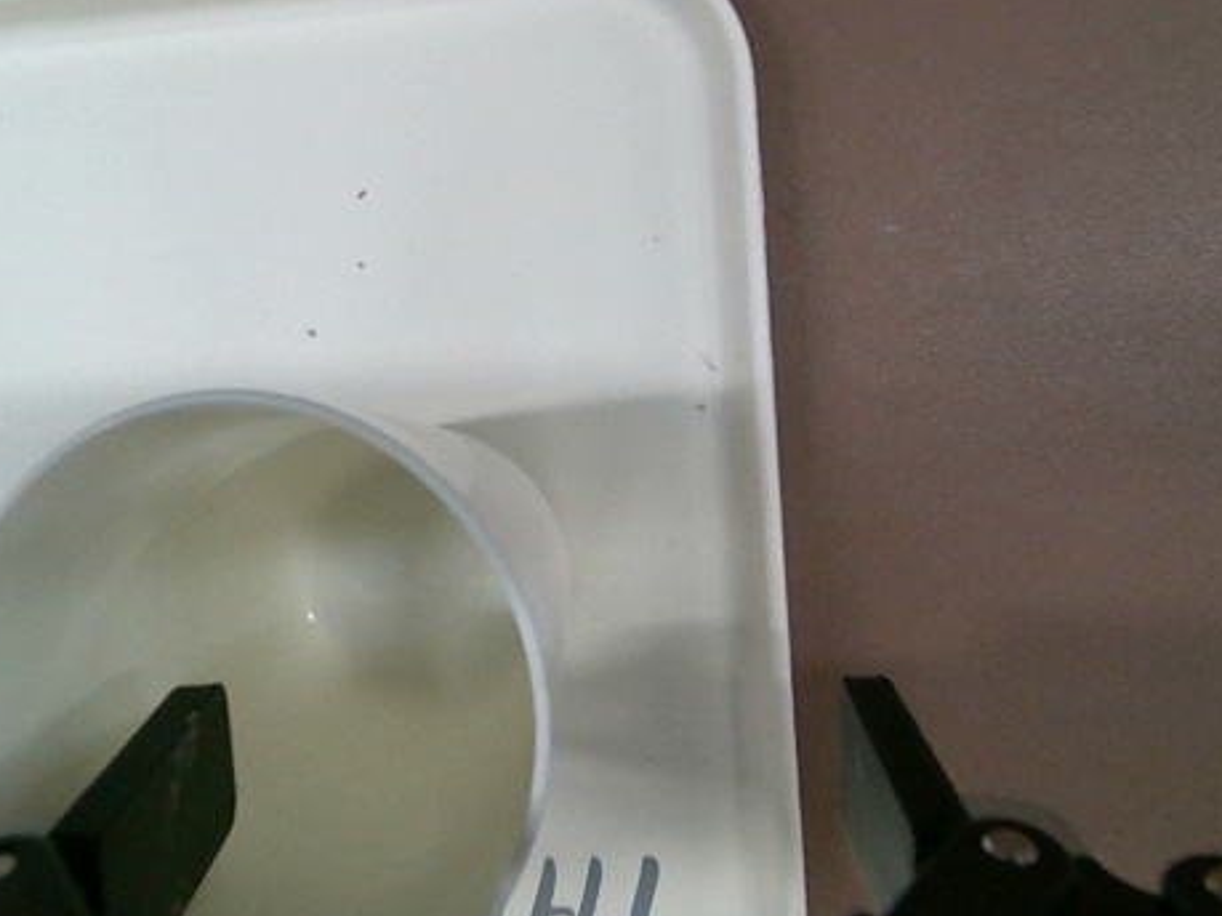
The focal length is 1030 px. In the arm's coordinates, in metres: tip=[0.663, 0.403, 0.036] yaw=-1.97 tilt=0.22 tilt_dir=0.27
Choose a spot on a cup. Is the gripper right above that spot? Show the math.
Cup: at (350, 571)
Where the gripper would land: (567, 648)
Gap right in the picture ≈ -0.042 m
Gap up in the picture ≈ 0.015 m
Picture right, in the arm's axes = (cos(yaw), sin(yaw)) = (cos(-1.97), sin(-1.97)) = (-0.389, -0.921)
Picture up, in the arm's axes = (-sin(yaw), cos(yaw)) = (0.921, -0.389)
Move = gap right × picture right + gap up × picture up = -0.042 × (-0.389, -0.921) + 0.015 × (0.921, -0.389) = (0.030, 0.033) m
New position = tip + move = (0.663, 0.403) + (0.030, 0.033) = (0.693, 0.436) m
Distance to move = √(0.030² + 0.033²) = 0.045 m
Lined up (within 0.02 m)? 0.045 ≥ 0.02, so no
